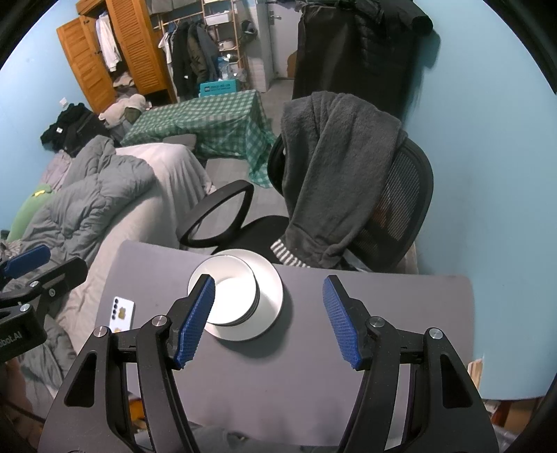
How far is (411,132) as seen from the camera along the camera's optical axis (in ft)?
2.25

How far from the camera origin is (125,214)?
828mm

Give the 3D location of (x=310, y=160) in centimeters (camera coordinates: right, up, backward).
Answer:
(9.5, 15.5, -48.5)

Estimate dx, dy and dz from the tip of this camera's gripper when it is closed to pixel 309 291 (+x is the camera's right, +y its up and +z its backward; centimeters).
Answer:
(7.4, -8.8, -26.8)

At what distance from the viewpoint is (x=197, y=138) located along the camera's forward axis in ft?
4.57

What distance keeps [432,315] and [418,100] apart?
29.89 inches

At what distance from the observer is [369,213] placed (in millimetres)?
454

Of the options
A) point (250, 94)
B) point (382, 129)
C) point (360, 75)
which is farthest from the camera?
point (250, 94)

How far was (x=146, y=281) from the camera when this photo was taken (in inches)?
16.81

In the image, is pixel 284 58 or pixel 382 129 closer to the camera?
pixel 382 129

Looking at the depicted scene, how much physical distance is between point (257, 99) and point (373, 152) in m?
1.35

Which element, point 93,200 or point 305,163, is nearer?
point 305,163

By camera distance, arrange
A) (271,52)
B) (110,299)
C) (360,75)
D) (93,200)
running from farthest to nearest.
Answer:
(271,52), (93,200), (360,75), (110,299)

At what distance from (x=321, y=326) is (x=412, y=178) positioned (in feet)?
1.08

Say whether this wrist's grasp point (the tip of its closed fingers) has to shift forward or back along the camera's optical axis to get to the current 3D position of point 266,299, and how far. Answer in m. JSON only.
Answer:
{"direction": "forward", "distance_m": 0.222}

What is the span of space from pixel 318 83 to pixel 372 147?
0.58m

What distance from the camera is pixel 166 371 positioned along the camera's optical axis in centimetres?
5.3

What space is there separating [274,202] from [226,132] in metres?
0.59

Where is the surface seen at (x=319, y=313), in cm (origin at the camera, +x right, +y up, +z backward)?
(9.3, -16.3, -37.3)

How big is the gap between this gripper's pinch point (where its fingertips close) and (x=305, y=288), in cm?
29.2

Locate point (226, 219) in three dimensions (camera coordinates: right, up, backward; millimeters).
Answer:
(-264, 46, -1291)

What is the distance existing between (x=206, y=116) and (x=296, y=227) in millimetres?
1119

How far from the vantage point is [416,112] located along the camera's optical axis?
24.07 inches

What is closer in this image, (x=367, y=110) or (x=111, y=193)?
(x=367, y=110)

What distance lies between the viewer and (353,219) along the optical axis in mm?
493

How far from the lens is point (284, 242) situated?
671 millimetres

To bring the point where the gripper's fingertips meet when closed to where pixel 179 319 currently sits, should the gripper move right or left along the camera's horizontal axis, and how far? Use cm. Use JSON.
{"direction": "left", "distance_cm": 3.9}
